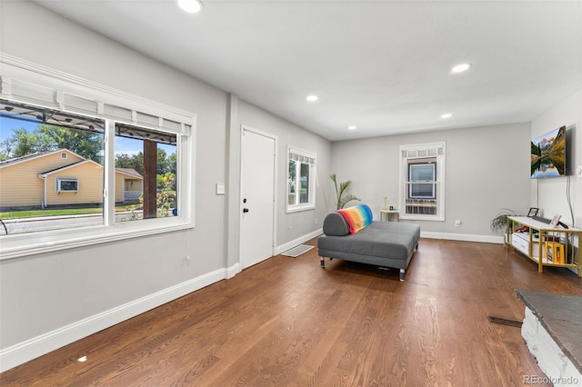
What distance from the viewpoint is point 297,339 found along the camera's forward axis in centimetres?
195

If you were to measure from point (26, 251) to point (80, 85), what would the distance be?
1.27 metres

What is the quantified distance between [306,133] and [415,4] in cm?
375

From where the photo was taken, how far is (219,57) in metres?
2.43

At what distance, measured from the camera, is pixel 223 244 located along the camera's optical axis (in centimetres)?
323

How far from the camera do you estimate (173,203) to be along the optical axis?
2791 millimetres

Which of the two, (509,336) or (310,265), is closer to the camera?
(509,336)

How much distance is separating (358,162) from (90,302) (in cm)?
579

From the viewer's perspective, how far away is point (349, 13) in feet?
5.89

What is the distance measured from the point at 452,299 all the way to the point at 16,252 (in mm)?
3738

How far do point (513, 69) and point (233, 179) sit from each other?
343 cm

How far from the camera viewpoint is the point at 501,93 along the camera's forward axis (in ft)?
10.9

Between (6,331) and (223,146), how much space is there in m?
2.41

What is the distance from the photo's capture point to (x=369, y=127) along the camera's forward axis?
5.24 metres

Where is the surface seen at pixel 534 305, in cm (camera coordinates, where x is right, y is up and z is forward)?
(169, -78, 171)

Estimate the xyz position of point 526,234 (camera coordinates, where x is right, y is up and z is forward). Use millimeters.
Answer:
(3757, -661, 3941)

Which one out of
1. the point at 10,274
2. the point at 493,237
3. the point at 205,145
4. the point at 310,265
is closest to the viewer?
the point at 10,274

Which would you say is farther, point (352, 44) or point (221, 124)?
point (221, 124)

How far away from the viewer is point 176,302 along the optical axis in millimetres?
2572

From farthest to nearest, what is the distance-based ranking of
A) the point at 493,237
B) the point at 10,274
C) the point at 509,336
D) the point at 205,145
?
1. the point at 493,237
2. the point at 205,145
3. the point at 509,336
4. the point at 10,274

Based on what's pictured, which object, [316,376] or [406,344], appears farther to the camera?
[406,344]

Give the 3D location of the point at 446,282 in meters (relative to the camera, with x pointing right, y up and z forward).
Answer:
(1.94, -1.11, 3.08)

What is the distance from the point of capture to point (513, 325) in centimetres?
209
